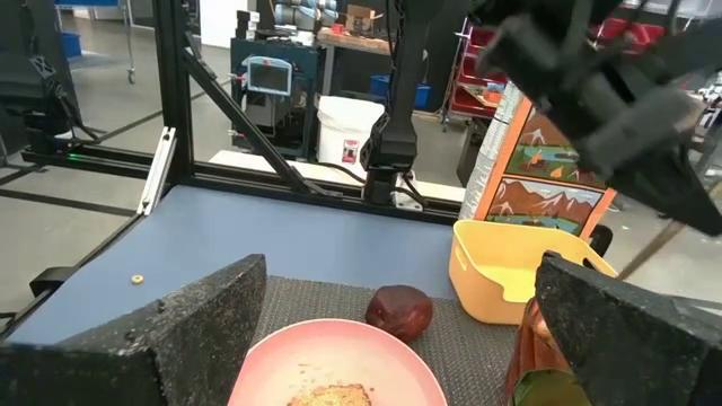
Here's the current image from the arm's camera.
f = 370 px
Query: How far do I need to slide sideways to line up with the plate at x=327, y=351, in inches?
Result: 1.8 in to the left
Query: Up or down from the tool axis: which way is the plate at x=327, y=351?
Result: Down
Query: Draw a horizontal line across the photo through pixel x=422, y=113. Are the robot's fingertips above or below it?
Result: Below
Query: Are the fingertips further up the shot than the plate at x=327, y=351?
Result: Yes
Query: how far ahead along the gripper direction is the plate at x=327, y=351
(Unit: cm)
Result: Approx. 20.2 cm
